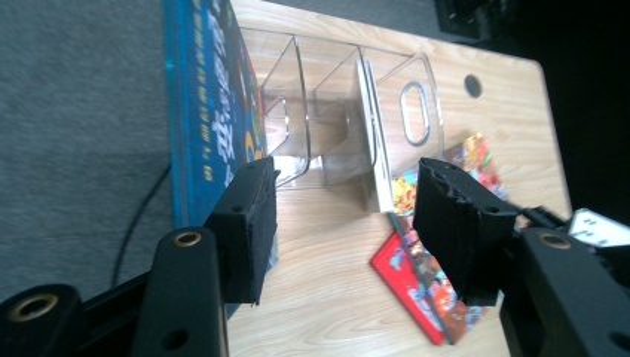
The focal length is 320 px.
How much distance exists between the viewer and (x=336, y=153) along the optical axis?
424 millimetres

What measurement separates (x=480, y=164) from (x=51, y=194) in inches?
40.90

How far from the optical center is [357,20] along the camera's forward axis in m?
1.420

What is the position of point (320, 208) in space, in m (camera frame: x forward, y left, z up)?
(0.450, -0.007, -0.042)

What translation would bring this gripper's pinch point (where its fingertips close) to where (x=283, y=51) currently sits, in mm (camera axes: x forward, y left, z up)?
(243, 45, 142)

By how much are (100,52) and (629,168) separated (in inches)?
67.05

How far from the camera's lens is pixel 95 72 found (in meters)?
0.950

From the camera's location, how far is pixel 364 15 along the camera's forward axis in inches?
56.75

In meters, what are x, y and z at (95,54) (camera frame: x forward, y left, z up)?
(0.958, 0.657, 0.372)

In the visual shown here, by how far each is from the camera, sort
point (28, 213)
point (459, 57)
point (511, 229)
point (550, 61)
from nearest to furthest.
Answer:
point (511, 229) < point (459, 57) < point (28, 213) < point (550, 61)

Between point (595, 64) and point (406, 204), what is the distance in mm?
1228

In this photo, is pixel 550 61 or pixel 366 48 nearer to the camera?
pixel 366 48

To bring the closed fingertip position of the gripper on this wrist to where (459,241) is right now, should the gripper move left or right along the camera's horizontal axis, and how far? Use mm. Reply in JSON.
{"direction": "right", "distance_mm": 27}

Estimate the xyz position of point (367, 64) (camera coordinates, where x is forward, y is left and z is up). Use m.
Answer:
(0.368, -0.060, 0.130)

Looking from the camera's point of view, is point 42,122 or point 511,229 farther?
point 42,122

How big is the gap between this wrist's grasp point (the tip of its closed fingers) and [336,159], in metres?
0.314

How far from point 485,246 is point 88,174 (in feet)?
3.474

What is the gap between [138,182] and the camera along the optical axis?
943mm

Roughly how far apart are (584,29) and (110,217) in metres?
1.787

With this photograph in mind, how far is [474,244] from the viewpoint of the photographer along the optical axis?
7.6 centimetres

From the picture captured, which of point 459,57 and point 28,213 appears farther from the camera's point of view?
point 28,213

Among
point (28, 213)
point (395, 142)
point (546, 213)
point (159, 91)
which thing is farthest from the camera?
point (159, 91)

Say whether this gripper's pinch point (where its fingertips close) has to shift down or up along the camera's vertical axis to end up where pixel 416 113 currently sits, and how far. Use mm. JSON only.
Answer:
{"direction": "up", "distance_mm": 85}

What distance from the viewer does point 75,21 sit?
949 mm

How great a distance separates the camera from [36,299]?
0.180 feet

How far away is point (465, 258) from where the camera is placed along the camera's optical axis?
79 millimetres

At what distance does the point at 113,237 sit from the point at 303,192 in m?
0.720
